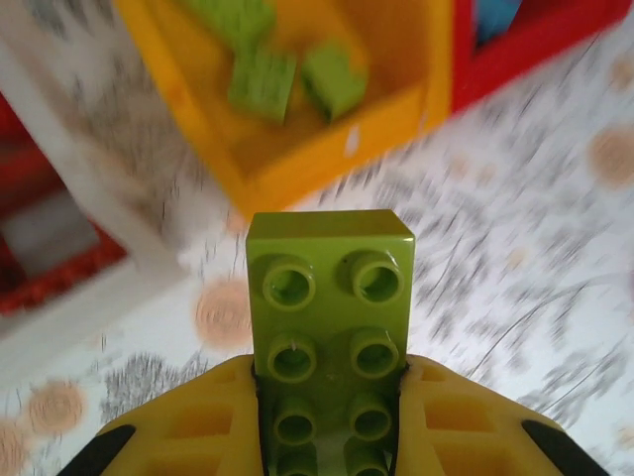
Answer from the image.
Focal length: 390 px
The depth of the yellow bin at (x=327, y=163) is 0.190 metres.
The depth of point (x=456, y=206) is 0.234 metres.
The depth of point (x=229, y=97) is 0.202 metres.
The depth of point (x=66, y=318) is 0.168 metres.
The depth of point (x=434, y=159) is 0.234 metres.
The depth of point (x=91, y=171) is 0.140 metres.
